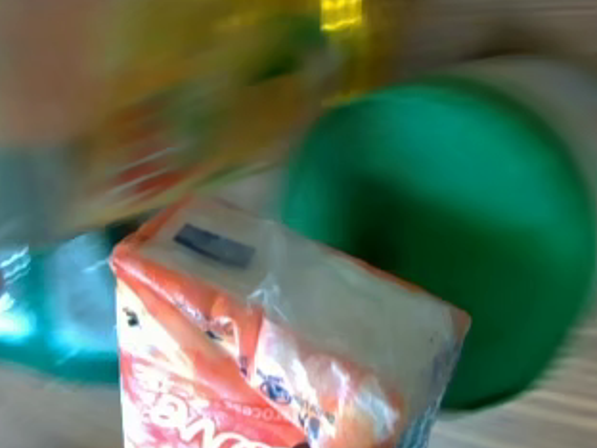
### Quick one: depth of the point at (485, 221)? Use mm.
Somewhere near 105 mm.

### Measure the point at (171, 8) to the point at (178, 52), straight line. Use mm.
Best guess: 9 mm.

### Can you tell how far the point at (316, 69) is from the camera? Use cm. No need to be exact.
17 cm, roughly.

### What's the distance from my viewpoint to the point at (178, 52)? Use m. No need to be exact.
0.13 m from the camera.

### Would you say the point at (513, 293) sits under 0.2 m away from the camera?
yep

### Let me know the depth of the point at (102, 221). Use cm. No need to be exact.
I'd estimate 13 cm.

